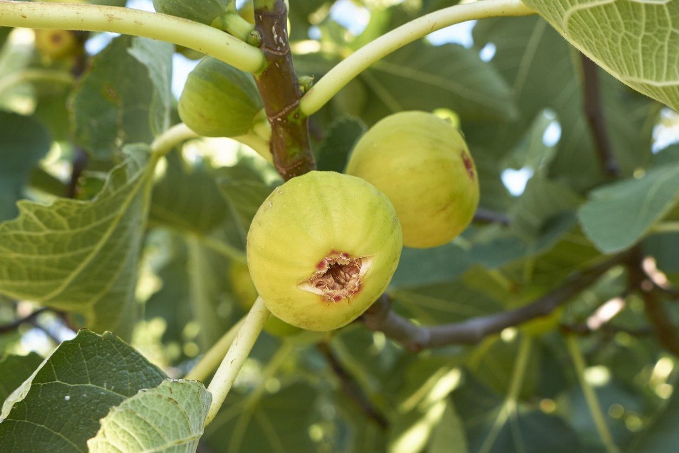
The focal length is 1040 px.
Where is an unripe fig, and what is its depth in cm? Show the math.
Location: (323, 249)
Edge pixels: (279, 316), (367, 182)
Apparent size = √((367 − 279)² + (316 − 182)²) = 160 px
True size ≈ 4.6 cm
Distance = focal length × true size ÷ apparent size = 1040 × 4.6 ÷ 160 = 29.9 cm
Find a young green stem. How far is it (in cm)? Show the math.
Location: (236, 356)
Edge pixels: (205, 425), (263, 300)
Apparent size = √((263 − 205)² + (425 − 300)²) = 138 px
True size ≈ 4.1 cm
Distance = focal length × true size ÷ apparent size = 1040 × 4.1 ÷ 138 = 30.9 cm
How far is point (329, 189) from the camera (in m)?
0.301
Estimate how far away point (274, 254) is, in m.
0.299
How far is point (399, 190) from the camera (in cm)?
34.0
